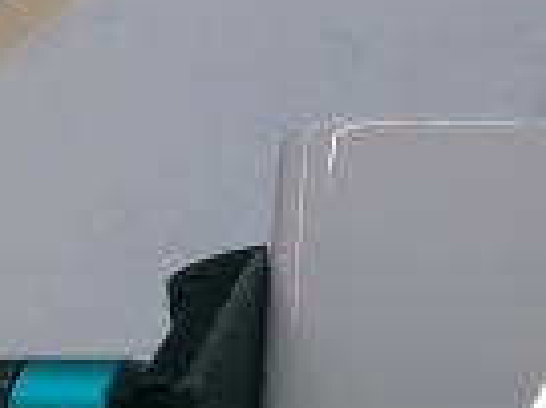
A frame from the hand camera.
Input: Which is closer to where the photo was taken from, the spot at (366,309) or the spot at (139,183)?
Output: The spot at (366,309)
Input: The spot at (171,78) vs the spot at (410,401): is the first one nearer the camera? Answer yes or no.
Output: No
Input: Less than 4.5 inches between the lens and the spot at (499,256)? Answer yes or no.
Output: Yes
